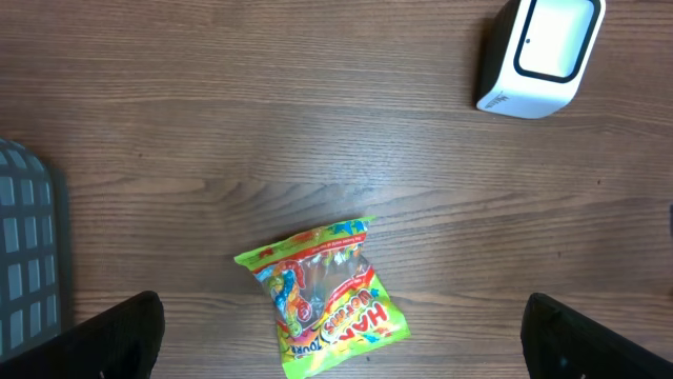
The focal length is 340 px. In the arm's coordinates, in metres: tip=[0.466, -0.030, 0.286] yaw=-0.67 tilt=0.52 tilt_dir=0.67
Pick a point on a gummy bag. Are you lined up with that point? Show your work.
Gummy bag: pixel (340, 319)
Spot straight below the gripper: (305, 236)
Offset right in the image ≈ 0.036 m
Offset up in the image ≈ -0.085 m
Image right, in the arm's axes = (cos(yaw), sin(yaw)) = (cos(-0.67), sin(-0.67)) = (0.784, -0.621)
Image up, in the arm's axes = (-sin(yaw), cos(yaw)) = (0.621, 0.784)
Move = offset right × image right + offset up × image up = 0.036 × (0.784, -0.621) + (-0.085) × (0.621, 0.784) = (-0.025, -0.089) m
Target = tip + move = (0.466, -0.030) + (-0.025, -0.089) = (0.441, -0.119) m
Length of the move = √((-0.025)² + (-0.089)²) = 0.092 m
Lined up (within 0.02 m)? 0.092 ≥ 0.02, so no
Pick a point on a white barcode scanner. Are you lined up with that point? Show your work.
White barcode scanner: pixel (545, 30)
Spot straight below the gripper: (305, 236)
Offset right in the image ≈ 0.234 m
Offset up in the image ≈ 0.208 m
Image right, in the arm's axes = (cos(yaw), sin(yaw)) = (cos(-0.67), sin(-0.67)) = (0.784, -0.621)
Image up, in the arm's axes = (-sin(yaw), cos(yaw)) = (0.621, 0.784)
Move = offset right × image right + offset up × image up = 0.234 × (0.784, -0.621) + 0.208 × (0.621, 0.784) = (0.313, 0.018) m
Target = tip + move = (0.466, -0.030) + (0.313, 0.018) = (0.779, -0.012) m
Length of the move = √(0.313² + 0.018²) = 0.314 m
Lined up (within 0.02 m)? 0.314 ≥ 0.02, so no
